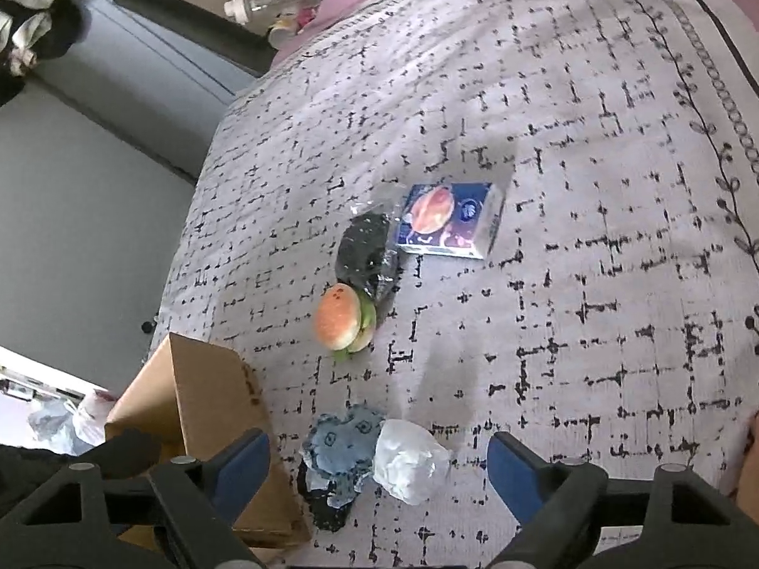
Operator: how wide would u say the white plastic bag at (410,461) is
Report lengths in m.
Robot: Close to 0.045 meters.
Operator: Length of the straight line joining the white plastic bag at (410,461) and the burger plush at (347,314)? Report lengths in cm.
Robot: 12.1 centimeters or so.
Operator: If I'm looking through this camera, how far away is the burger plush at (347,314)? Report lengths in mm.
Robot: Around 333 millimeters.
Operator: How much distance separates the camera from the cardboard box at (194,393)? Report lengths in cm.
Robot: Somewhere near 35.2 centimeters.
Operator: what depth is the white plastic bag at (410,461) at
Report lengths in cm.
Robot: Maybe 25.6 centimeters.
